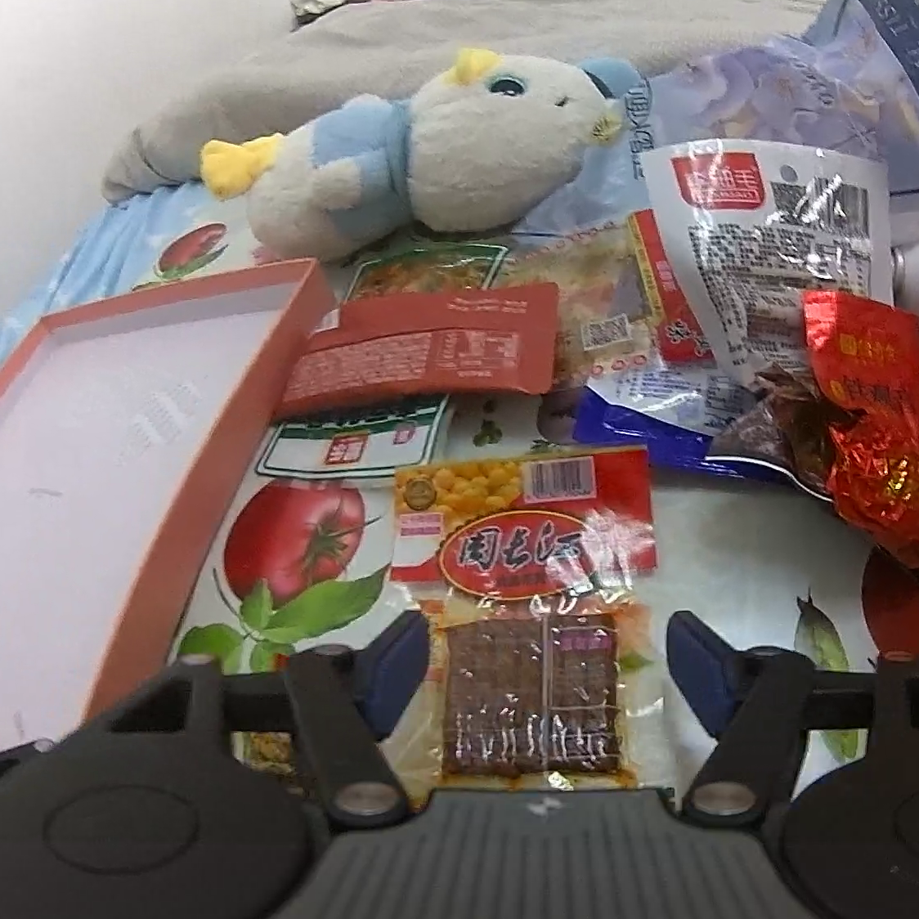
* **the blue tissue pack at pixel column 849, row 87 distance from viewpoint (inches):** 7.9
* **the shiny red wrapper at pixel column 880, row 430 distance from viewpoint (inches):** 6.7
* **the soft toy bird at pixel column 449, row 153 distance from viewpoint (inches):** 11.3
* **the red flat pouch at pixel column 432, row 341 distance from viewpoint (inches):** 9.8
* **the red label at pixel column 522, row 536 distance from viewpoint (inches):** 8.2
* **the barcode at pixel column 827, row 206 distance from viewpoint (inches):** 8.1
